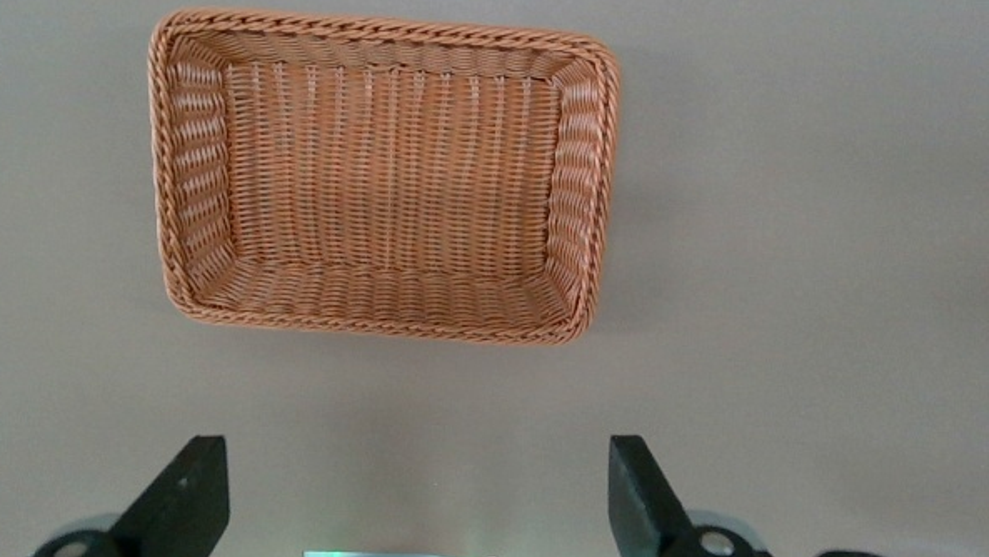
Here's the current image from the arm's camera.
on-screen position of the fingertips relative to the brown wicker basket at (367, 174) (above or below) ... Below.
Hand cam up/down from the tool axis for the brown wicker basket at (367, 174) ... Up.
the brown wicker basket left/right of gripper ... Left.
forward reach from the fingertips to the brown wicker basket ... 393 mm.
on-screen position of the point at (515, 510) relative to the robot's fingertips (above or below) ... Below.
